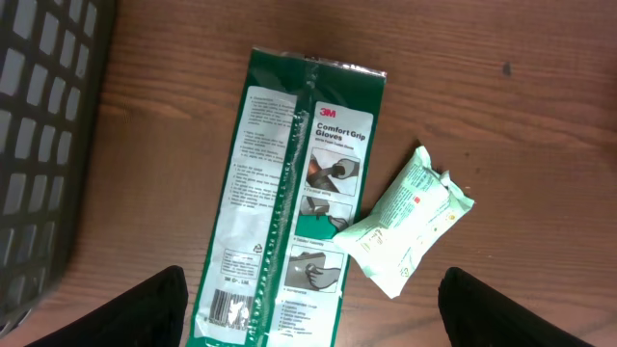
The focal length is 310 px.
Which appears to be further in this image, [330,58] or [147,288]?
[330,58]

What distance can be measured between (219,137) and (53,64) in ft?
0.440

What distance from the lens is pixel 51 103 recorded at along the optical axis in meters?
0.232

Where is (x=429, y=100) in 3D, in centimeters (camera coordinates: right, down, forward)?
(12.5, -7.7, 32.9)

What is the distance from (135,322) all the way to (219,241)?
0.215m

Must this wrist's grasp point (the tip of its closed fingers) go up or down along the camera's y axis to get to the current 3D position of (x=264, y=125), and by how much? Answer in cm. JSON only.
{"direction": "up", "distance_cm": 8.0}

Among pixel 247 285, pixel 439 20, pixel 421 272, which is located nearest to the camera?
pixel 247 285

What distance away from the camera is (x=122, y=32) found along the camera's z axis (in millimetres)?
303

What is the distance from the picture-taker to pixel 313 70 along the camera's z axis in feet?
1.021

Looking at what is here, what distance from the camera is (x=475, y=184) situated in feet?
1.074

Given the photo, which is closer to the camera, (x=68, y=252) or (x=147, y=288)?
(x=147, y=288)

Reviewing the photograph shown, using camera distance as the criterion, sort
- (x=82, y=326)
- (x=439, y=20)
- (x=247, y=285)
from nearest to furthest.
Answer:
(x=82, y=326), (x=247, y=285), (x=439, y=20)

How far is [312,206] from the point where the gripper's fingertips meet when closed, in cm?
20.0

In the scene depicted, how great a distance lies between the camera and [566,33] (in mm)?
351

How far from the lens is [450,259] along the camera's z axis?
1.045 ft

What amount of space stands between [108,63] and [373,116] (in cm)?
26.3

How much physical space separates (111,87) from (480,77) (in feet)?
1.240

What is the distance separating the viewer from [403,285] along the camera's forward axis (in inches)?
11.50

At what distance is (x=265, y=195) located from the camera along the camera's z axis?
0.291m

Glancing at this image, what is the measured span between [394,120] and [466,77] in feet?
0.312

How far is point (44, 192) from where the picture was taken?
0.780ft

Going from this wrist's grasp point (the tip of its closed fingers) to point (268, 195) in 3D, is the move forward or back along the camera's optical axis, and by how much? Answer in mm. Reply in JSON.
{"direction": "forward", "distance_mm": 196}

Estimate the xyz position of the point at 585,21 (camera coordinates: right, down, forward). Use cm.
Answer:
(31.4, -17.4, 35.5)

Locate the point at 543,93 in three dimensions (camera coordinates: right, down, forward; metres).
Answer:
(0.257, -0.090, 0.343)

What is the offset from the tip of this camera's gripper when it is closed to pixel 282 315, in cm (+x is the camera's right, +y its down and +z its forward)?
(-2.5, 9.5, 18.8)

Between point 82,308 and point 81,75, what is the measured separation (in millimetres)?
207
